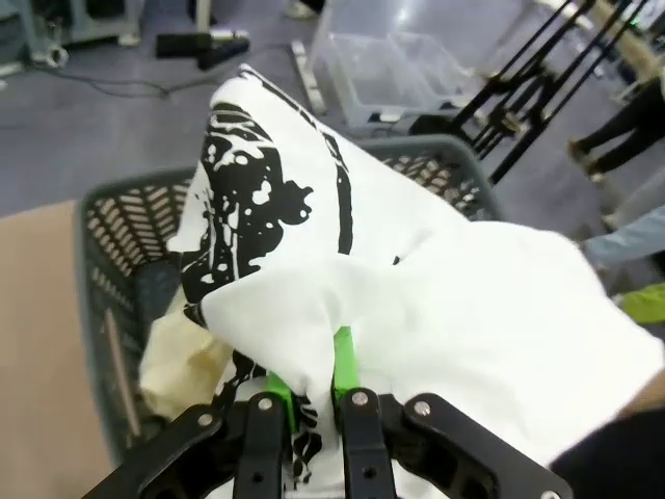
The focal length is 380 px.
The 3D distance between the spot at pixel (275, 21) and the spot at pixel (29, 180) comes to 150.6 centimetres.
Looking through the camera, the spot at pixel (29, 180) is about 111.5 centimetres away.
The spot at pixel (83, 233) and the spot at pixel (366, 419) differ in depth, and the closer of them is the spot at pixel (366, 419).
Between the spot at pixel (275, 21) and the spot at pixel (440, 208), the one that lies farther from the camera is the spot at pixel (275, 21).
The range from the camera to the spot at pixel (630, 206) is 179.9 centimetres.
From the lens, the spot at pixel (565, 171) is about 202.8 centimetres away.
